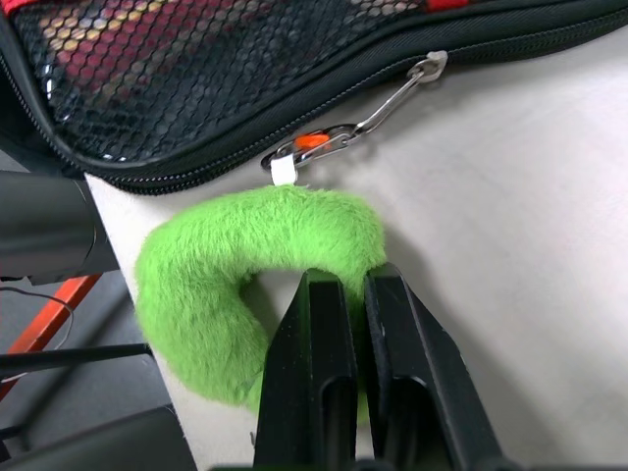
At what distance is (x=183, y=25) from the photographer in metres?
0.115

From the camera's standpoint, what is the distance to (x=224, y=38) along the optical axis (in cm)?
11.2

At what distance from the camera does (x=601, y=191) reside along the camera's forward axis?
0.335 ft

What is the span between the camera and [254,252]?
95mm

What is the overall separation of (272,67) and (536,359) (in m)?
0.101

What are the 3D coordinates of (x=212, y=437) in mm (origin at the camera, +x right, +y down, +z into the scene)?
(-27, 56, 106)

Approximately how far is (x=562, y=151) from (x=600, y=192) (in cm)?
1.5

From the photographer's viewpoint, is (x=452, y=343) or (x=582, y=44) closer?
(x=452, y=343)

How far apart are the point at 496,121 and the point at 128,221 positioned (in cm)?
11.5

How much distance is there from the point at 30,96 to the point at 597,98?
0.537 feet

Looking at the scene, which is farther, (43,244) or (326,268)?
(43,244)

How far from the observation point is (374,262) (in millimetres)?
88

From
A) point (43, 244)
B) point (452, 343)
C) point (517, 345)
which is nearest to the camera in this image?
point (452, 343)

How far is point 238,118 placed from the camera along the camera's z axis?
105 mm

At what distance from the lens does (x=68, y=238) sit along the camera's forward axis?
301 millimetres

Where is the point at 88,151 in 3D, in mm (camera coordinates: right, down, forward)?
(-63, -24, 109)

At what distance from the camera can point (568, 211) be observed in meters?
0.101

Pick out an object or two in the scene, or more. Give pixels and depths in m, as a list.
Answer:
- fuzzy green tag (227,285): 0.096 m
